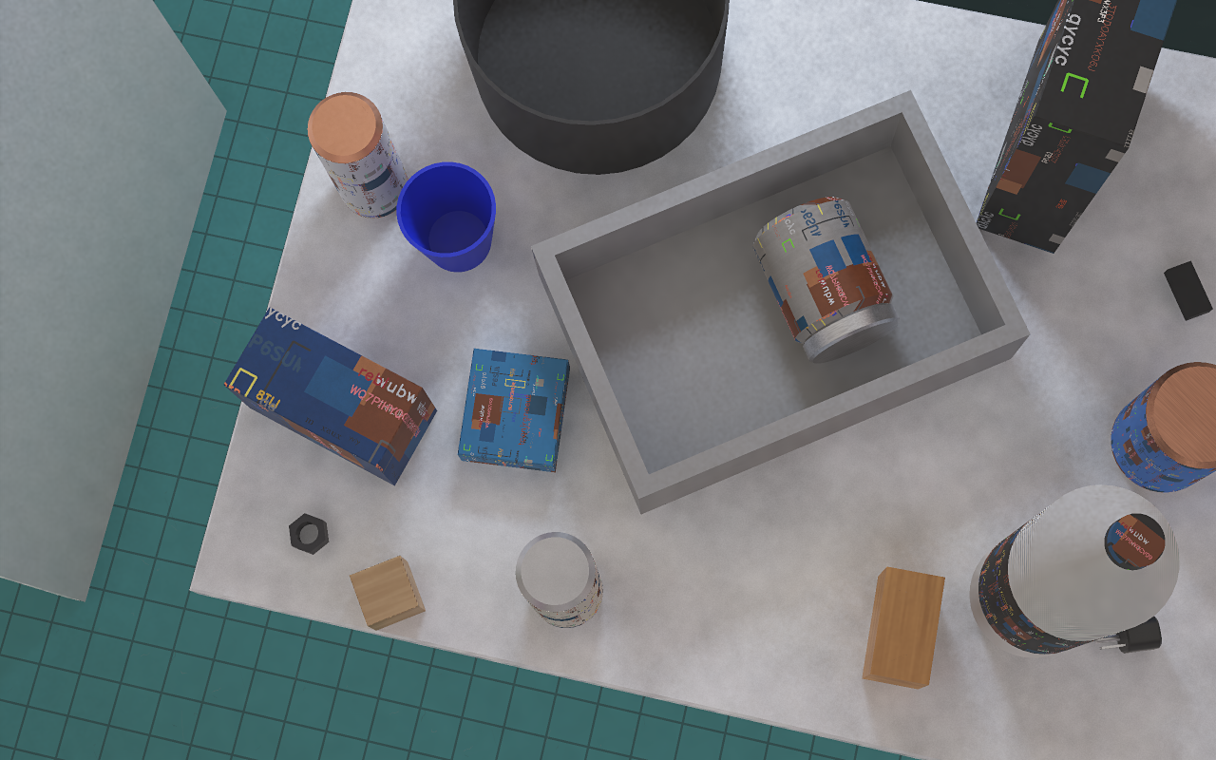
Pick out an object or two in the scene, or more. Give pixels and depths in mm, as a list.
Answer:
- bottle [1075, 573]: 1043 mm
- can [1169, 430]: 1213 mm

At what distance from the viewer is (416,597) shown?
1287 mm

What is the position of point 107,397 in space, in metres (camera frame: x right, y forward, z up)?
(-0.537, 1.928, -0.019)

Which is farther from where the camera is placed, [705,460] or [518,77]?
[518,77]

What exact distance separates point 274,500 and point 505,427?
7.24 inches

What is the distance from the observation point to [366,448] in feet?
4.130

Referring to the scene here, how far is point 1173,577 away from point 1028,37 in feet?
1.665

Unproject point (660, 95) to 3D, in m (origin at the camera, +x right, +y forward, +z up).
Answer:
(0.041, 1.392, 0.221)

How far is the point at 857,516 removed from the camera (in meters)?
1.319

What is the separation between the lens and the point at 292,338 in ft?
4.194

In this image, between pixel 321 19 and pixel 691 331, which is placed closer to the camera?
pixel 691 331

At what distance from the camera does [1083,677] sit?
4.223 feet

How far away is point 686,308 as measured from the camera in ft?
4.445

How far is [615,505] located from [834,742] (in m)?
0.713

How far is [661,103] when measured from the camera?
1.273m

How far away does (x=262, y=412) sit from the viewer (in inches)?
52.35

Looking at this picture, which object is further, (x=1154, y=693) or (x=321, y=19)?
(x=321, y=19)

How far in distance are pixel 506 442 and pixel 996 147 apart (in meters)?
0.438
